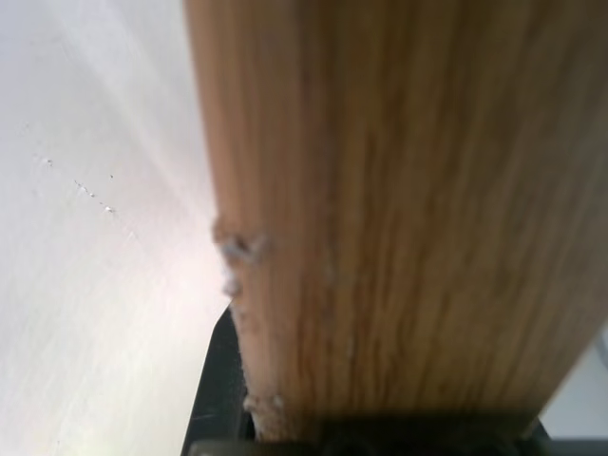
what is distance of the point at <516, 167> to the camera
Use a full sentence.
The distance from the camera to the point at <516, 167> comes out to 40 mm.
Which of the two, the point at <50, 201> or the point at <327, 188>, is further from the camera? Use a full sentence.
Comparing how far the point at <50, 201> and the point at <327, 188> are from the camera, the farther is the point at <50, 201>.
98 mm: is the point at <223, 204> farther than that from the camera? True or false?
false
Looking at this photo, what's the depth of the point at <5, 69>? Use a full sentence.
The picture puts the point at <5, 69> at a depth of 142 mm.
